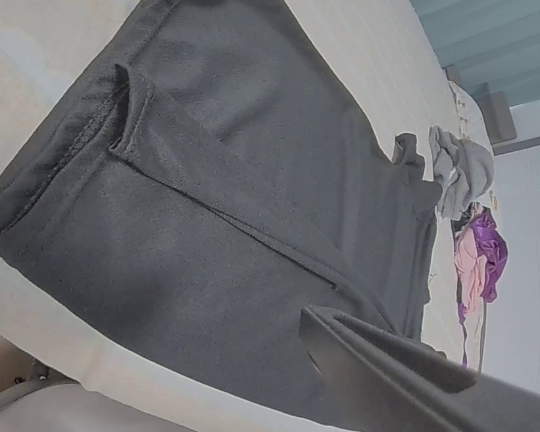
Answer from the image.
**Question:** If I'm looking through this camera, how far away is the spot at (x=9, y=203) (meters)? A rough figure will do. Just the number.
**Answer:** 0.11

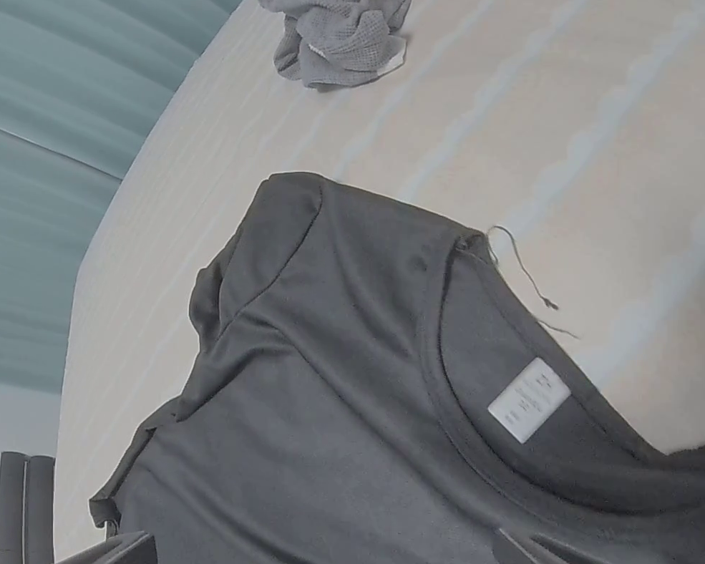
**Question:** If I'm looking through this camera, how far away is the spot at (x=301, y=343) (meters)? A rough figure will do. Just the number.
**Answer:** 0.25

